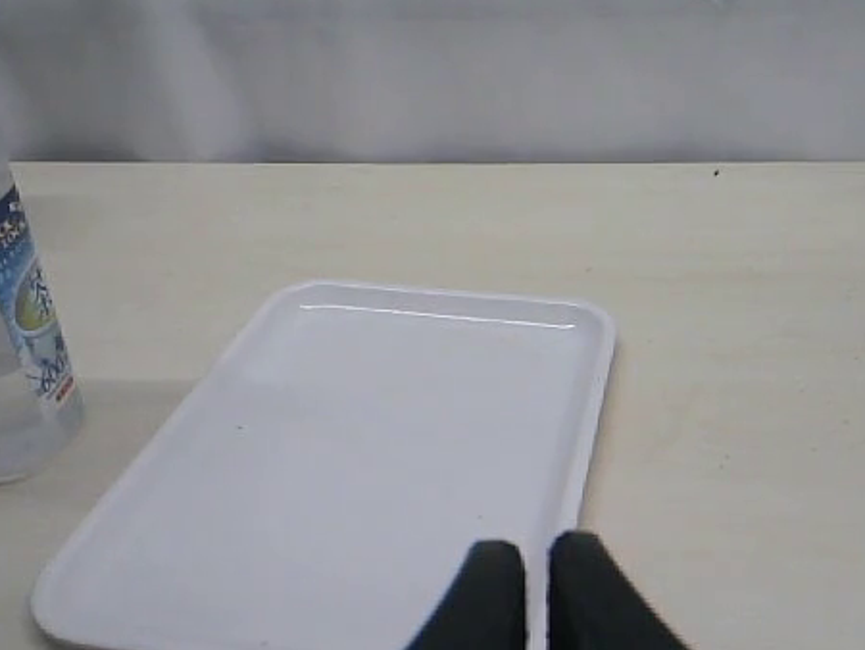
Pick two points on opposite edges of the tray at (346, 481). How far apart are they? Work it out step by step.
True size ≈ 20.0 cm
Opposite edges: (143, 450), (577, 522)
Apparent size = √((577 - 143)² + (522 - 450)²) = 440 px
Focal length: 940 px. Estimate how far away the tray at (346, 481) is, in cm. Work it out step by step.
Distance = focal length × true size / apparent size = 940 × 20.0 / 440 = 42.7 cm
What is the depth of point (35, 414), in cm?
42.4
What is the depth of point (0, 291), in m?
0.39
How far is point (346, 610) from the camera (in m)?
0.36
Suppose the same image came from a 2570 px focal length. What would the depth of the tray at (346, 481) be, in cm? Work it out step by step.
Distance = focal length × true size / apparent size = 2570 × 20.0 / 440 = 116.8 cm
